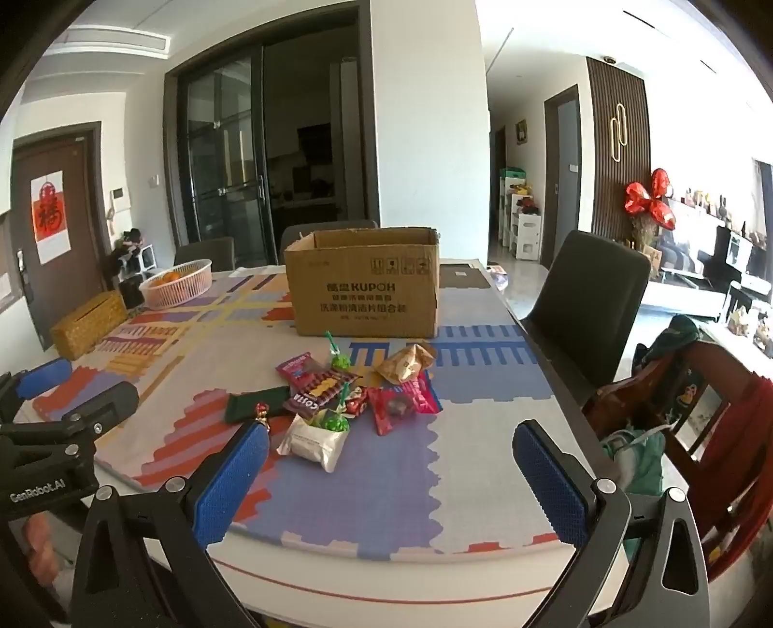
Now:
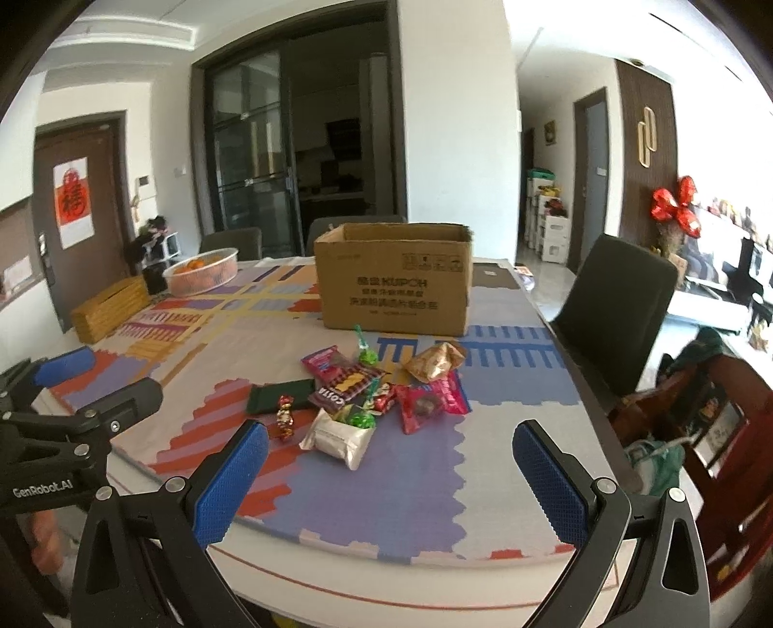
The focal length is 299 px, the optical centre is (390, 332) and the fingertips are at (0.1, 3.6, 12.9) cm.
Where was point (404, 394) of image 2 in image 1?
[376, 396]
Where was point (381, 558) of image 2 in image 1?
[361, 556]
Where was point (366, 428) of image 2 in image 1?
[341, 431]
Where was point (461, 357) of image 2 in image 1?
[431, 357]
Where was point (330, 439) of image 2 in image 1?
[306, 443]
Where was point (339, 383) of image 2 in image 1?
[313, 389]
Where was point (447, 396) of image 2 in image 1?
[418, 397]
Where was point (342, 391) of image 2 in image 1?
[316, 396]
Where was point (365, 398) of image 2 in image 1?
[338, 402]
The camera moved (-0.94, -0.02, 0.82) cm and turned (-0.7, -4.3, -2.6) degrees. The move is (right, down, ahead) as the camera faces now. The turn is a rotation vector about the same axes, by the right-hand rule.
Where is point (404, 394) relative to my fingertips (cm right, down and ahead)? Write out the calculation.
In image 1: (376, 396)
Lens distortion: small
Without the rotation = (376, 396) rotated by (0.7, 4.3, 2.6) degrees = (396, 392)
Disparity in x = 396 − 404 = -8 px, too small to triangulate
Depth by eye ≈ 31.8 cm
Right of the camera = (x − centre x) × depth ÷ focal length = (404 − 390) × 31.8 ÷ 299 = 1.5 cm
Down from the camera = (y − centre y) × depth ÷ focal length = (394 − 332) × 31.8 ÷ 299 = 6.6 cm
From the fingertips = (right, down, depth) − fingertips = (1.5, 6.6, 31.8) − (0.1, 3.6, 12.9) = (1.4, 3.0, 18.9) cm
Would the fingertips close on that exact spot? no
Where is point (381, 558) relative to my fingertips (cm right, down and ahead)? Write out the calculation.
In image 1: (361, 556)
Lens distortion: significant, but it mostly cancels in the depth
Without the rotation = (361, 556) rotated by (0.7, 4.3, 2.6) degrees = (374, 548)
Disparity in y = 548 − 558 = -10 px
Pixels from centre = 548 − 332 = 216 px
Depth = (focal length × move down − pixels from centre × move ahead) ÷ disparity = (299 × (-0.02) − 216 × 0.82) ÷ (-10) = (-5.98 − 177.12) ÷ (-10) = -183.1 ÷ (-10) = 18.3 cm
Right of the camera ≈ -0.7 cm
Down from the camera ≈ 17.5 cm
From the fingertips = (right, down, depth) − fingertips = (-0.7, 17.5, 18.3) − (0.1, 3.6, 12.9) = (-0.8, 13.9, 5.4) cm
Would the fingertips close on that exact spot? no
